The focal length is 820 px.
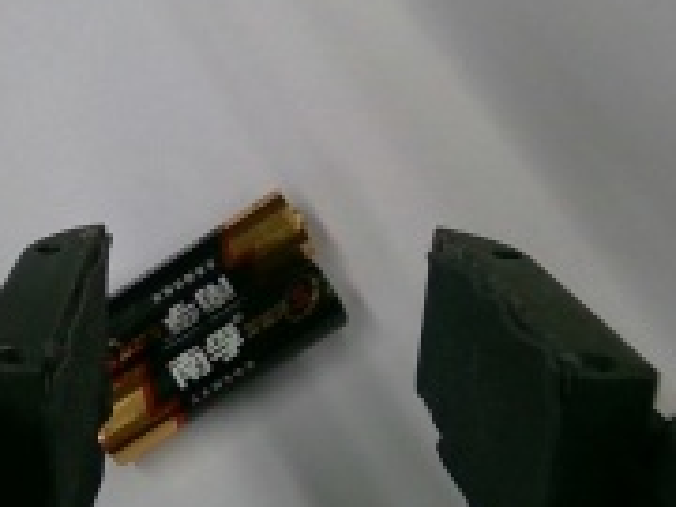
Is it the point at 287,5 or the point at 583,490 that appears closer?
the point at 583,490

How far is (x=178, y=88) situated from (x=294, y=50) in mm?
26

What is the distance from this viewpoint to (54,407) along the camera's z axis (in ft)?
0.229

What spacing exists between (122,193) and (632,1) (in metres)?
0.108

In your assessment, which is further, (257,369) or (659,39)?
(659,39)

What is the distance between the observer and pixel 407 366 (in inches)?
5.99

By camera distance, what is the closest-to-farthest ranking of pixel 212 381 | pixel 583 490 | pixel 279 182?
pixel 583 490, pixel 212 381, pixel 279 182

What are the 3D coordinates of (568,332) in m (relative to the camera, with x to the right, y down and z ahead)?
(0.021, 0.007, 0.080)

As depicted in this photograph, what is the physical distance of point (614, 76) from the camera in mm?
167

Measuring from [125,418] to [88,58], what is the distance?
0.267ft

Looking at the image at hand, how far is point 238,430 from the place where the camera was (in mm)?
150

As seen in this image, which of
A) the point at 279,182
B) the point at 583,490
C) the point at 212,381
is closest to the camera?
the point at 583,490

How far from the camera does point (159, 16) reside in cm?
17.6

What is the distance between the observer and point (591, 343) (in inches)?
3.10

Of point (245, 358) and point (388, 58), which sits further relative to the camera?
point (388, 58)

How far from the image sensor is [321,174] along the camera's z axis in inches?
6.43

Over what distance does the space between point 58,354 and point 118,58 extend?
116mm

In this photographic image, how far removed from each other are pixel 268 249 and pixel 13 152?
0.065 metres

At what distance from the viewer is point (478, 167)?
0.533 ft

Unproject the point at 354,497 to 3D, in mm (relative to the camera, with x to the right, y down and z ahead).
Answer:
(2, 42, 146)

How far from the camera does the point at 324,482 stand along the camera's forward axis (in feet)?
0.482

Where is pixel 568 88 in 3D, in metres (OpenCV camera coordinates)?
(0.043, -0.032, 0.167)

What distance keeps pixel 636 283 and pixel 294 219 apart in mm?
61
